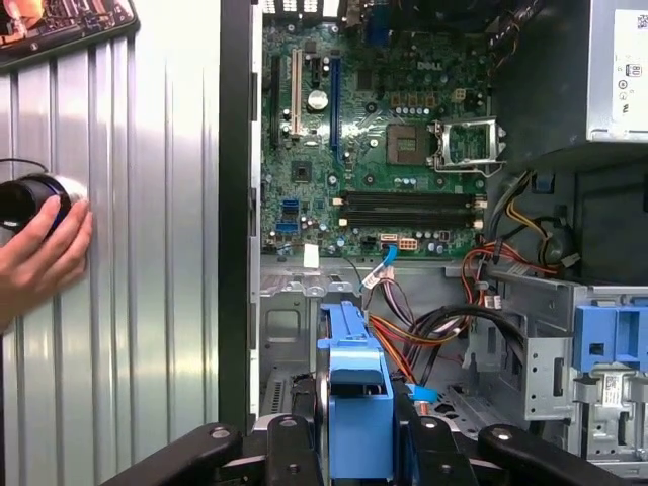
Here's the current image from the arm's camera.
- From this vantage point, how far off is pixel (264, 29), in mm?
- 408 millimetres
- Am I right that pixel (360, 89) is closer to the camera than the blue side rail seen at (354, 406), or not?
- nope
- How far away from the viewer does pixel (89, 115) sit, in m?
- 0.420 metres
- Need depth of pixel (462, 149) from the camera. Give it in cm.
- 42.6 centimetres
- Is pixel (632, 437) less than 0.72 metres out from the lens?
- yep
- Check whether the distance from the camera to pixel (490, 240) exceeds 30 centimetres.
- yep
